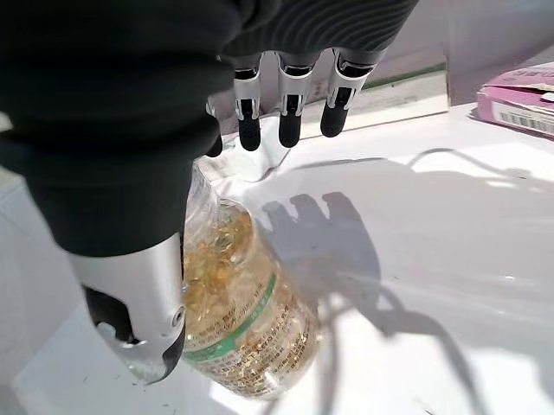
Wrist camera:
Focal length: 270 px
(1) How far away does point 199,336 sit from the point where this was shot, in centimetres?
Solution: 8.9 centimetres
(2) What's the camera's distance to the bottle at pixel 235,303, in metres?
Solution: 0.091 metres
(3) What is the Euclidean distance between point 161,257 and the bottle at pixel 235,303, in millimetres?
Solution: 39 millimetres
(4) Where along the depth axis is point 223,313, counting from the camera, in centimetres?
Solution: 8.9 centimetres
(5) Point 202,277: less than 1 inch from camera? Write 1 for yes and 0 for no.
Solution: 0
